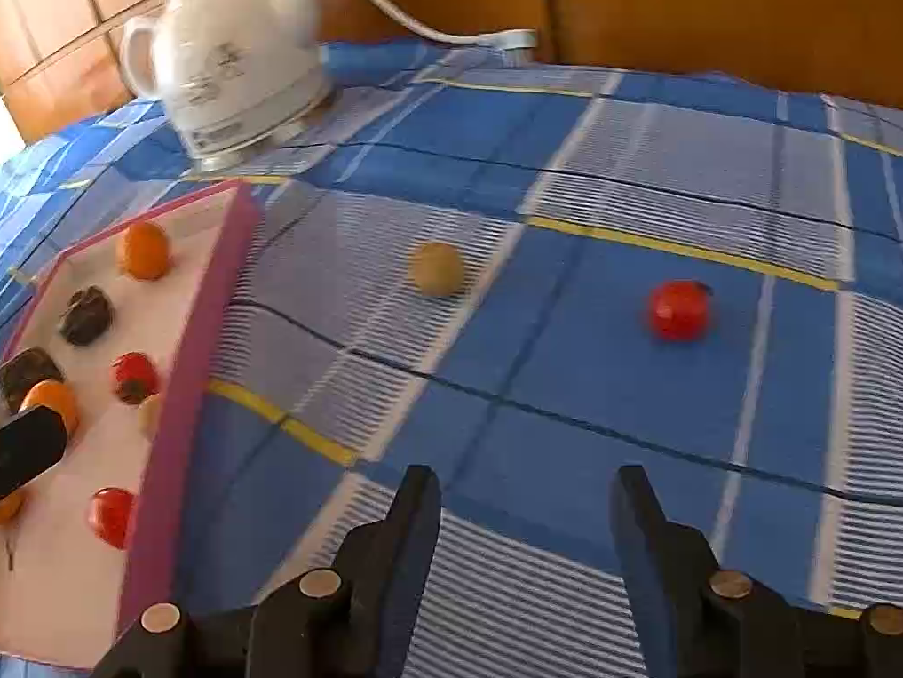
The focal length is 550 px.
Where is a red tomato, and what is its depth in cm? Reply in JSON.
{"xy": [676, 304], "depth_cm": 21.6}
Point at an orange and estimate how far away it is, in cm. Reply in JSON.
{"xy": [143, 248], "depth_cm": 28.3}
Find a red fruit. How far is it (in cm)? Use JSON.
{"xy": [133, 372], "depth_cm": 21.7}
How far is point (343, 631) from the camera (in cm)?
6.7
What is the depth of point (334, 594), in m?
0.07
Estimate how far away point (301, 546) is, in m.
0.18
